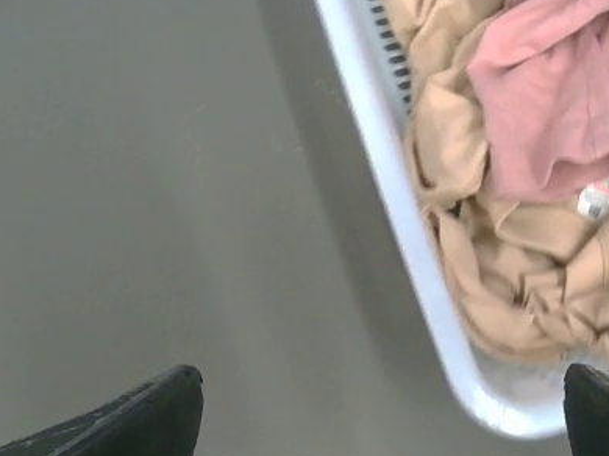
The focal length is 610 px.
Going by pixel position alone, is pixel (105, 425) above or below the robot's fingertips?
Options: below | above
below
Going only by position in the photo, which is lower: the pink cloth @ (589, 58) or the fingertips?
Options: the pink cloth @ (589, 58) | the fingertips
the fingertips
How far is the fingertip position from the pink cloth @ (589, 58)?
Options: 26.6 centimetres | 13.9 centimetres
26.6 centimetres
